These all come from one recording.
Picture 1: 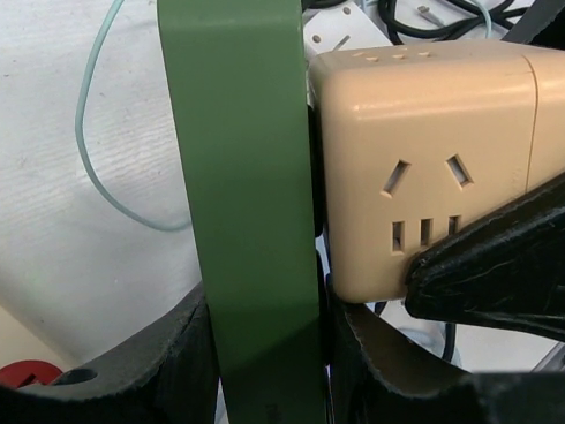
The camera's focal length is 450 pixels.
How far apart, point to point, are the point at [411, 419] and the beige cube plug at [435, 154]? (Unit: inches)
2

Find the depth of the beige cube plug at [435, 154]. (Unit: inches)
4

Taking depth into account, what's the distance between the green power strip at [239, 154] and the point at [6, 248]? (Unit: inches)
7

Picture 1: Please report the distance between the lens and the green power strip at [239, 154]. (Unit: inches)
4

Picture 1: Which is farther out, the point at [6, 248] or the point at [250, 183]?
point at [6, 248]

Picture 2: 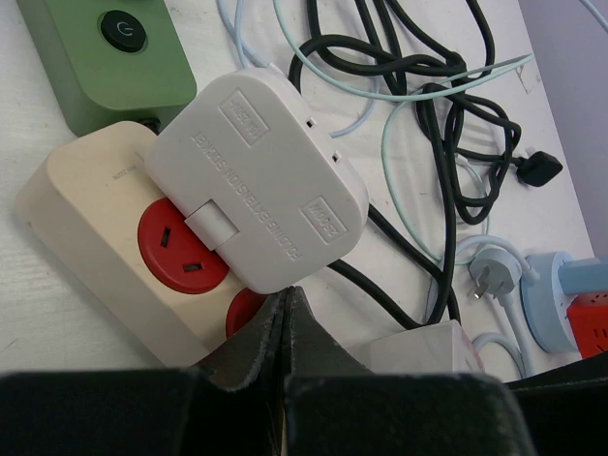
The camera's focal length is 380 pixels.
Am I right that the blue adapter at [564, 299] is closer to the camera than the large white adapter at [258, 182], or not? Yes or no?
No.

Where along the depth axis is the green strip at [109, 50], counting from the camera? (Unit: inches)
5

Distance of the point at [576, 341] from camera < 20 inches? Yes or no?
Yes.

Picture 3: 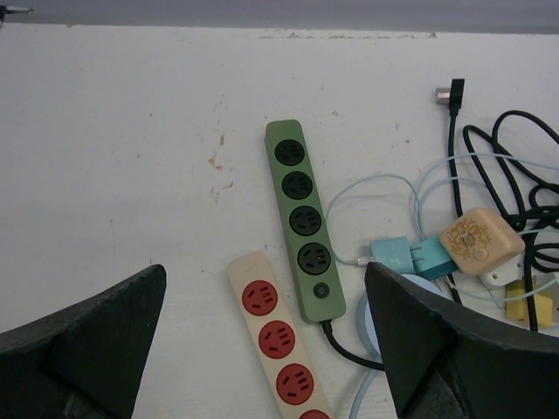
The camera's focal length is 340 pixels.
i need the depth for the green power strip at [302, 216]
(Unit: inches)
15

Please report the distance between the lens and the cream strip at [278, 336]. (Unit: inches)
13

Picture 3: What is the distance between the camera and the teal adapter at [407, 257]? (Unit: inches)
15

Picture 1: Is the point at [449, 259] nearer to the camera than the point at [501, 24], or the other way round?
point at [449, 259]

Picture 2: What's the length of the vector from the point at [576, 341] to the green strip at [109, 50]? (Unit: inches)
17

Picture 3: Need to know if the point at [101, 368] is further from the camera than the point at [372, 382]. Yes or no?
No.

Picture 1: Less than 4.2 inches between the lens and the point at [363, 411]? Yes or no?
Yes.

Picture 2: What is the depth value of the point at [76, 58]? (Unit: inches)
5

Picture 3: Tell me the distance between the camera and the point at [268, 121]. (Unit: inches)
18

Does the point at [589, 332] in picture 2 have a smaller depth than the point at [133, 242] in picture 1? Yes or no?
No.

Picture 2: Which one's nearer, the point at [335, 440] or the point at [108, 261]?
point at [335, 440]

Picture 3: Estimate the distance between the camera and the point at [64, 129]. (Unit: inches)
17

